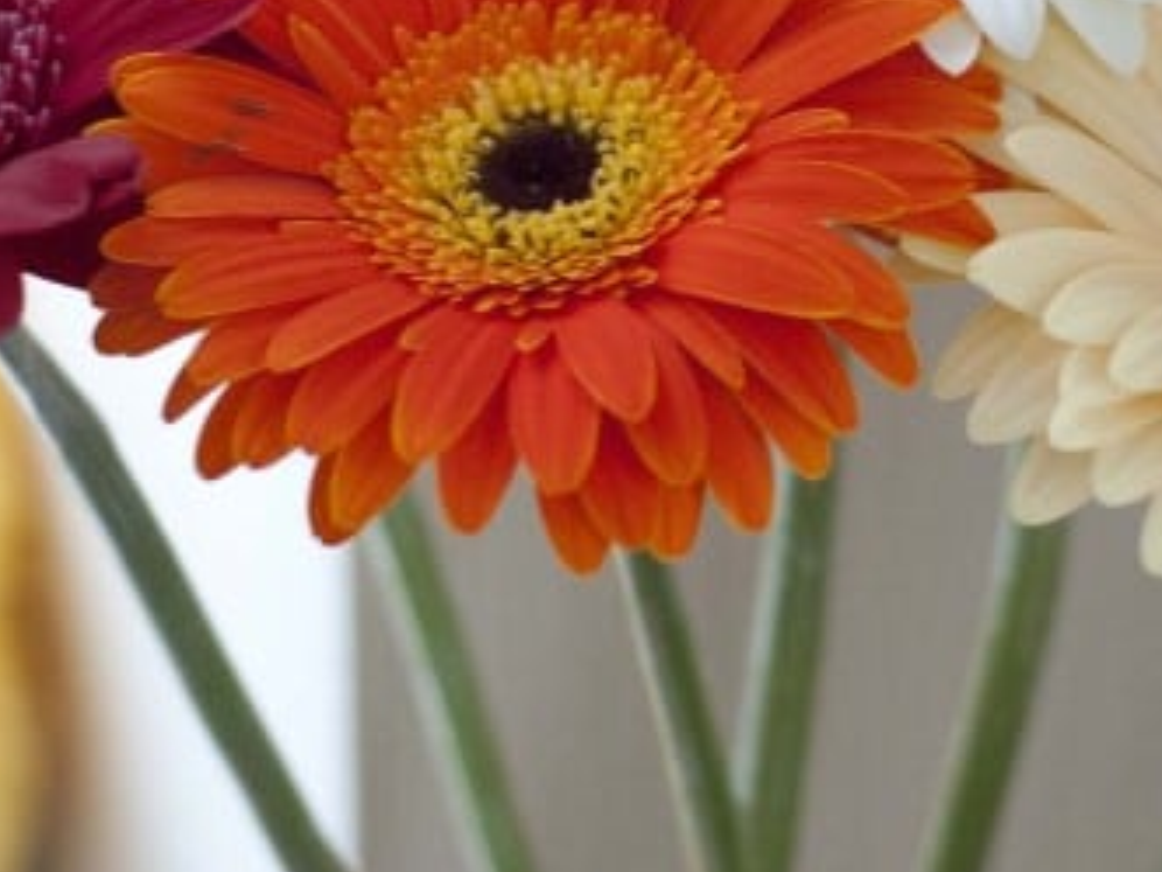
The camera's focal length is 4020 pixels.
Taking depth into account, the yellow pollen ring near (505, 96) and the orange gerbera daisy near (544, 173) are 0.5 inches apart.
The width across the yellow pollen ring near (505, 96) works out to 1.8 inches.
